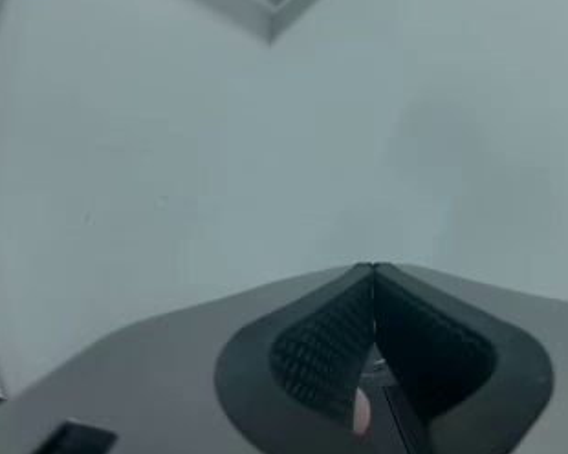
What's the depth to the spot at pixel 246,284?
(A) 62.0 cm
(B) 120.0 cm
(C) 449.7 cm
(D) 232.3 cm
B
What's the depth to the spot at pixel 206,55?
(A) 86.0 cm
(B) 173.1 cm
A
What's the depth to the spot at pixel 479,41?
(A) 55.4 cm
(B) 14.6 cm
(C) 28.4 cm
A
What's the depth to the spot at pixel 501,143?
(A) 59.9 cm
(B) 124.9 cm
A
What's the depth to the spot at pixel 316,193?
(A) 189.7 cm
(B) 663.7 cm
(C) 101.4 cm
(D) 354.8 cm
C
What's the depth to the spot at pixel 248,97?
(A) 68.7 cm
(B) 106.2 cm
B
